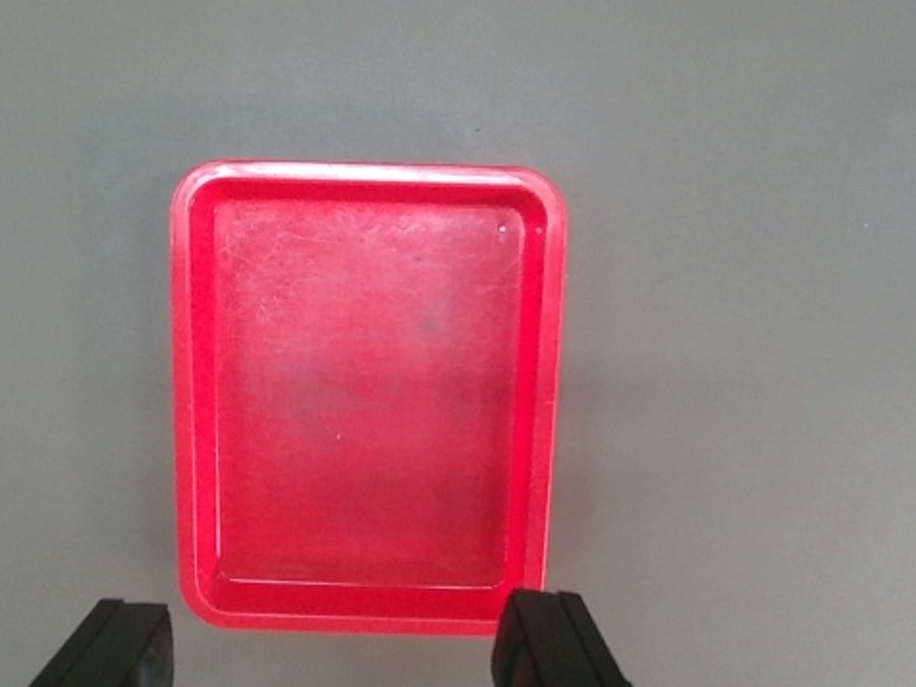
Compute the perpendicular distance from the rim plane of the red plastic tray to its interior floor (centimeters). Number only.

2.6

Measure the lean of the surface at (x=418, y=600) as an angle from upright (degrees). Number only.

29

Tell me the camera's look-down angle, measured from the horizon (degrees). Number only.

82

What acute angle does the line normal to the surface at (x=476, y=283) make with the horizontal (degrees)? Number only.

90

